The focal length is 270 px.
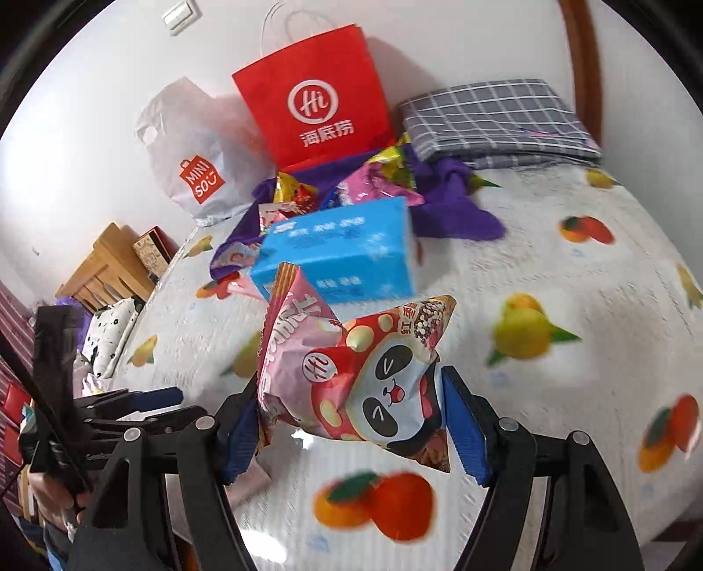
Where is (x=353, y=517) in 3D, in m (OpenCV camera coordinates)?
(-0.003, 0.148, 0.140)

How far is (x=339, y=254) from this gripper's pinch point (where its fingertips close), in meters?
0.121

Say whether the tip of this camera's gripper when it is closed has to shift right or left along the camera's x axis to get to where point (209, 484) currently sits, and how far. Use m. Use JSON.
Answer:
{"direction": "left", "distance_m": 0.036}

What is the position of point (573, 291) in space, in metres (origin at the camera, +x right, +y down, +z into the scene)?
(0.198, -0.007, 0.189)

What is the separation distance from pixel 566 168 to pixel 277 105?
0.498 meters

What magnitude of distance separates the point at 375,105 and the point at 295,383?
17.81 inches

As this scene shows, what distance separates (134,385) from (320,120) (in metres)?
0.525

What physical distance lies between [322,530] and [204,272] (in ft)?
1.343

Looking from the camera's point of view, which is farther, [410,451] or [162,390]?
[162,390]

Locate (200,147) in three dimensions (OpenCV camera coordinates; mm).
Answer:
(-293, -284, 388)

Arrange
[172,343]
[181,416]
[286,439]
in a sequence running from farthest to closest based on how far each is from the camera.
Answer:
[172,343] > [286,439] > [181,416]

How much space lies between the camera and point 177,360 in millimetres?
290

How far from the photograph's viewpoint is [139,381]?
290mm

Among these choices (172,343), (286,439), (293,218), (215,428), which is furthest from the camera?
(172,343)

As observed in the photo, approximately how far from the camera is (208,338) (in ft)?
0.973

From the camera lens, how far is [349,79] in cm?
33.0

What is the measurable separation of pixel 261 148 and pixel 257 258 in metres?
0.347

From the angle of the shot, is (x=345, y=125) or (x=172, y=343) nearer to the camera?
(x=172, y=343)

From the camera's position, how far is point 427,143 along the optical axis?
0.339 metres

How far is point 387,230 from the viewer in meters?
0.223

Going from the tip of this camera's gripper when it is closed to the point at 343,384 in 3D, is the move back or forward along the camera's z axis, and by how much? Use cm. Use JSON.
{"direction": "back", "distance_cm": 4.3}

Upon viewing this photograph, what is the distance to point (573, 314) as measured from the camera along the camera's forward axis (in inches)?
6.96

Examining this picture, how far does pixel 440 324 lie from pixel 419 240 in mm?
205

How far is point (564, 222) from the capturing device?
241 millimetres

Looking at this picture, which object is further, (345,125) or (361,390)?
(345,125)

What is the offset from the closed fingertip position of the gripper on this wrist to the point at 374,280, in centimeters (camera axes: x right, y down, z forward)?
(1.4, -5.3, 10.7)

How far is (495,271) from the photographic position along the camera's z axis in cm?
23.4
